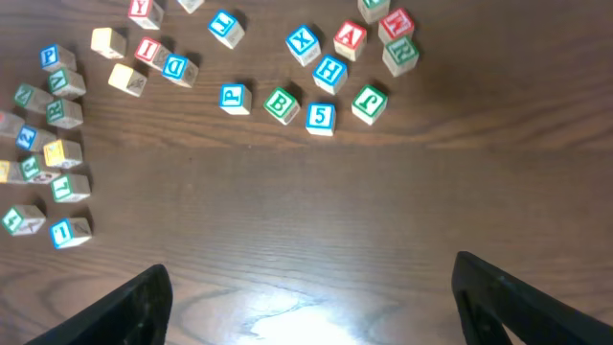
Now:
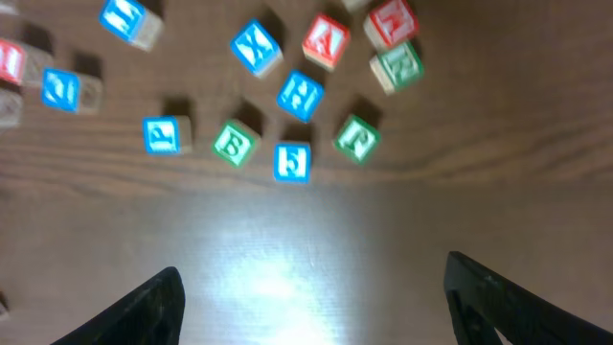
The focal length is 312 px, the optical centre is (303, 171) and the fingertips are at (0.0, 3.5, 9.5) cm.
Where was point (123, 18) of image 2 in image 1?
[222, 24]
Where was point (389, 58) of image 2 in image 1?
[393, 46]
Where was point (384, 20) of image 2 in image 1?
[390, 23]
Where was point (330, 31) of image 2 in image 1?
[353, 28]
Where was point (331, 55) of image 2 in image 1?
[352, 45]
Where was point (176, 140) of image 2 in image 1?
[241, 99]
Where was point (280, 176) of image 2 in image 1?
[310, 126]
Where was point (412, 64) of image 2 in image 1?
[410, 50]
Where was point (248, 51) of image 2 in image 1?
[297, 42]
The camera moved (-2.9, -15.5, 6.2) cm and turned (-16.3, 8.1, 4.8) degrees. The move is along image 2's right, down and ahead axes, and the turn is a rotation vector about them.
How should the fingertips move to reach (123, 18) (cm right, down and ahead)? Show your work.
Same point in image 1: (222, 24)
Lens distortion: small
With the camera's turn undone = (222, 24) rotated by (16.3, -8.1, -4.8) degrees = (129, -107)
Disparity in y = -107 - 18 = -125 px
Pixels from centre = -107 - 171 = -278 px
Depth = (focal length · move down - pixels from centre · move ahead) / disparity = (312 · (-15.5) - (-278) · 6.2) / (-125) = (-4836 - (-1723.6)) / (-125) = -3112.4 / (-125) = 24.9 cm
Right of the camera ≈ -14.6 cm
Down from the camera ≈ -12.4 cm
Offset = (right, down, depth) - fingertips = (-14.6, -12.4, 24.9) - (0.0, 3.5, 9.5) = (-14.6, -15.9, 15.4) cm
Between the fingers? no
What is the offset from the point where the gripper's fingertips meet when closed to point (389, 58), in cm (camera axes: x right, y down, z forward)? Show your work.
Same point in image 1: (393, 46)
Lens distortion: small
With the camera's turn undone = (393, 46) rotated by (16.3, -8.1, -4.8) degrees = (342, -74)
Disparity in y = -74 - 58 = -132 px
Pixels from centre = -74 - 171 = -245 px
Depth = (focal length · move down - pixels from centre · move ahead) / disparity = (312 · (-15.5) - (-245) · 6.2) / (-132) = (-4836 - (-1519)) / (-132) = -3317 / (-132) = 25.1 cm
Right of the camera = (x - centre x) · depth / focal length = (389 - 303) · 25.1 / 312 = 6.9 cm
Down from the camera = (y - centre y) · depth / focal length = (58 - 171) · 25.1 / 312 = -9.1 cm
Offset = (right, down, depth) - fingertips = (6.9, -9.1, 25.1) - (0.0, 3.5, 9.5) = (6.9, -12.6, 15.6) cm
Between the fingers? no
